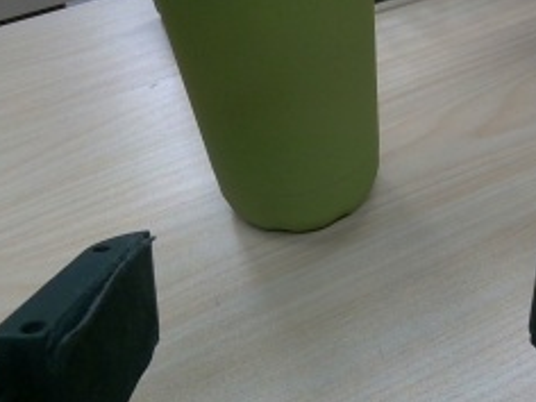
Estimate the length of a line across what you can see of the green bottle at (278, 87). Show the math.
Actual span: about 6.6 cm
Opposite edges: (187, 90), (376, 84)
Span in the image = sqrt((376 - 187)^2 + (90 - 84)^2) = 189 px
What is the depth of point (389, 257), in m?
0.188
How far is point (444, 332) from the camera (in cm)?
16.3
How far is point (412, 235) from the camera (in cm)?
19.5
